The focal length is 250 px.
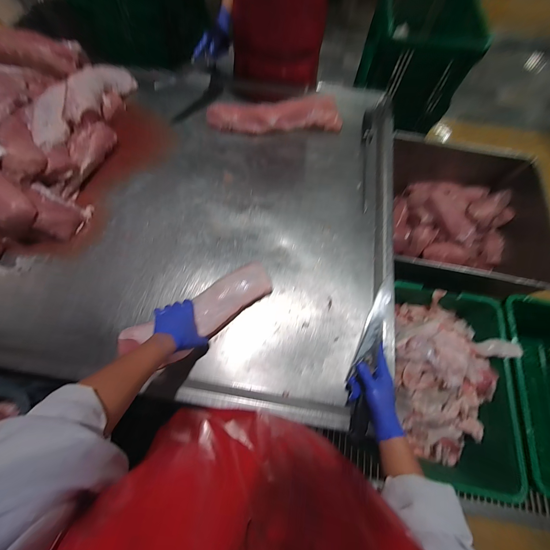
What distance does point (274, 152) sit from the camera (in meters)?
0.890

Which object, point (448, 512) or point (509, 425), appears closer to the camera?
point (448, 512)

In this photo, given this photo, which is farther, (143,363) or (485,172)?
(485,172)

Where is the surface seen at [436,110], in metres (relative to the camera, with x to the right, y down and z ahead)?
(0.689, -0.703, 1.065)

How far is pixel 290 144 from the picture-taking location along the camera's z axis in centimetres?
90.7

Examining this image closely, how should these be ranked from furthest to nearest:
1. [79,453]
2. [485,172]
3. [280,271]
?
1. [485,172]
2. [280,271]
3. [79,453]

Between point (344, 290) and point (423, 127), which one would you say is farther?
point (423, 127)

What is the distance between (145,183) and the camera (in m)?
0.831

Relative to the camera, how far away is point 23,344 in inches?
26.34

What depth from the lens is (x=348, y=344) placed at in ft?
2.091

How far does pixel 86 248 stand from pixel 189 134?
0.531 m

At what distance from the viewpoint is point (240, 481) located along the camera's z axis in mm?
240

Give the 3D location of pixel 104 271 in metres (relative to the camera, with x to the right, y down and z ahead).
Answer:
(-0.506, -0.009, 0.743)

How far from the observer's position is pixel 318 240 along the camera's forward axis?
0.750 meters

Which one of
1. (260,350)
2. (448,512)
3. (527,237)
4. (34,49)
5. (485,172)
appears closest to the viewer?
(448,512)

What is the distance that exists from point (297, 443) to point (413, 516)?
211mm

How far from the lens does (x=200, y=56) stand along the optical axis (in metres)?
0.872

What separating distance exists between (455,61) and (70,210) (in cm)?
145.2

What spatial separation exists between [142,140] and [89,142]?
16.3cm

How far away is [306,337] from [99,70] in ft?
4.062

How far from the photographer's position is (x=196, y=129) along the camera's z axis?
36.32 inches

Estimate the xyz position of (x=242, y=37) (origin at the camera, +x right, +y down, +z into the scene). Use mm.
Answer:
(-122, -888, 935)

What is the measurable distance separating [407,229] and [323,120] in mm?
765
